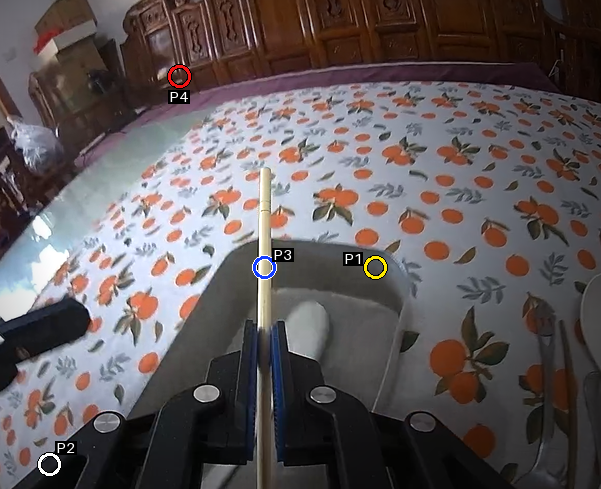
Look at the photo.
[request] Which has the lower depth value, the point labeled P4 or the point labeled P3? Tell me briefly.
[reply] The point labeled P3.
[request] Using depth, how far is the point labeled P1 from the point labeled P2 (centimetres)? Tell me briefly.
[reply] Roughly 18.6 centimetres in a straight line.
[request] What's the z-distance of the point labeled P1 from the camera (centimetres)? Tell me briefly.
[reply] That's 19.4 centimetres.
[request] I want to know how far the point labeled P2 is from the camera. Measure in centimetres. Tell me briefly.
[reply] The point labeled P2 sits about 4.1 centimetres away.
